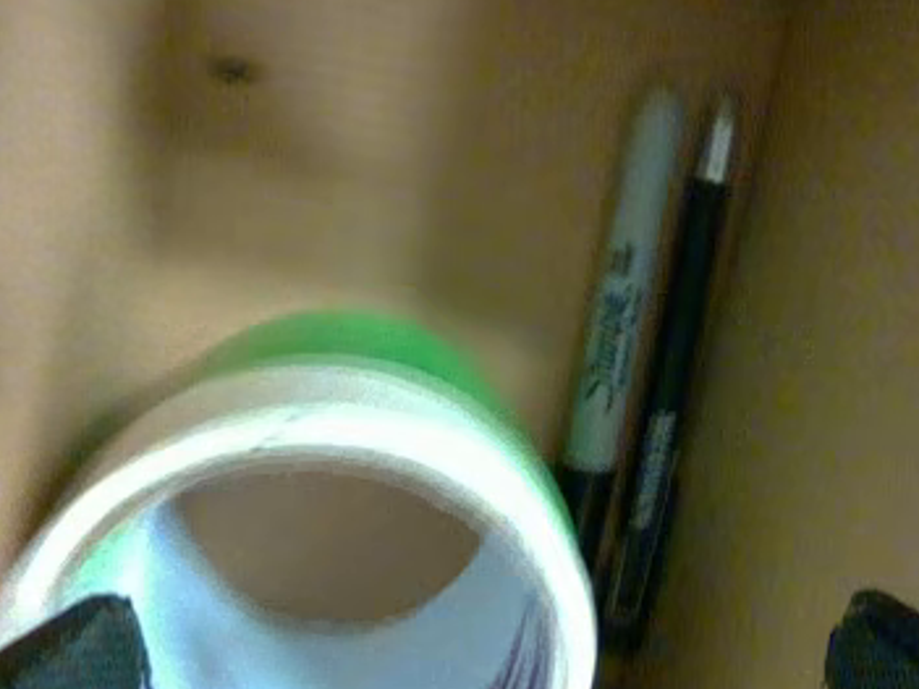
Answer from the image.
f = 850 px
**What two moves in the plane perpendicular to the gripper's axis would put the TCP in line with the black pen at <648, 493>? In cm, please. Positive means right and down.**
(3.6, 5.4)

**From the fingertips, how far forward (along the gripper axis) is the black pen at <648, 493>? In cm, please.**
10.0

